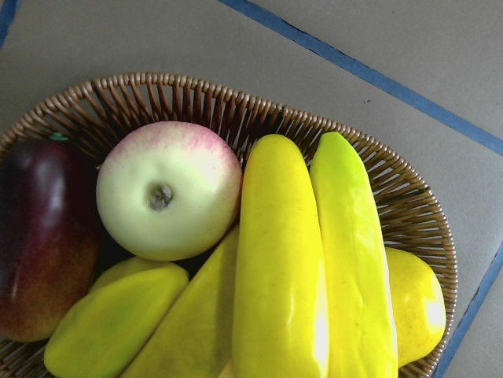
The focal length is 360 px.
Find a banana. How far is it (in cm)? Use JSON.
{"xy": [280, 334], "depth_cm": 14.4}
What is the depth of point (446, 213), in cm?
28.2
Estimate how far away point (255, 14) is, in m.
0.248
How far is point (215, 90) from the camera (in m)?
0.209
